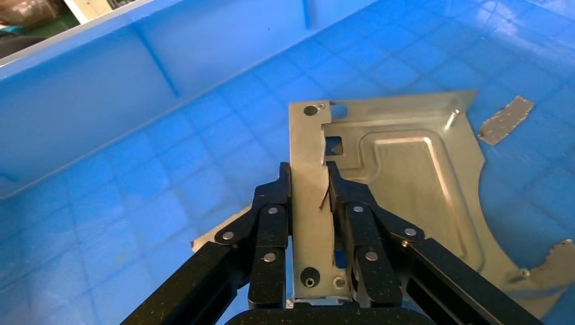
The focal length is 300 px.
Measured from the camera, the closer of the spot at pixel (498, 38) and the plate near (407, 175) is the plate near (407, 175).
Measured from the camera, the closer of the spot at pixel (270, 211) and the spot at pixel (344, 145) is the spot at pixel (270, 211).
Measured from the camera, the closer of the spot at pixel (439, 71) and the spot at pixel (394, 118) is the spot at pixel (394, 118).
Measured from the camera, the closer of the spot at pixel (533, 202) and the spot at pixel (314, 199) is the spot at pixel (314, 199).
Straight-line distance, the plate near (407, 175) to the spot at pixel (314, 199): 8 centimetres.
